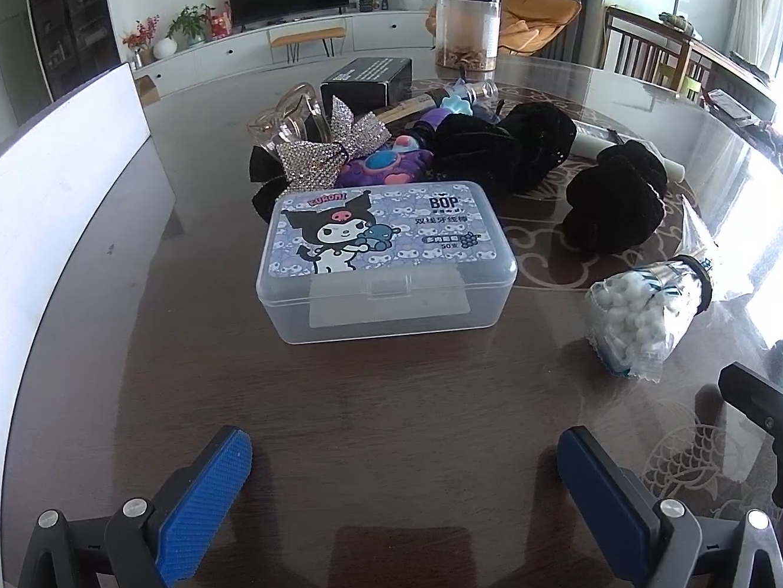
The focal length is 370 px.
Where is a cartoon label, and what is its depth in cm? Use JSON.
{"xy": [386, 259], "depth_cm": 10.8}
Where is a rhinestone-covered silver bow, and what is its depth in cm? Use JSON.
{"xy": [333, 151], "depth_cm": 16.1}
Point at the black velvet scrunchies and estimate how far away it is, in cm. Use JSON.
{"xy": [535, 142], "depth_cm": 16.4}
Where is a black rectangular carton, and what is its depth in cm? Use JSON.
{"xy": [366, 79], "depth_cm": 24.2}
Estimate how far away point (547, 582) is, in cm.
8.1
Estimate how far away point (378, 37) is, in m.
2.046
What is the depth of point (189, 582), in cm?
7.8
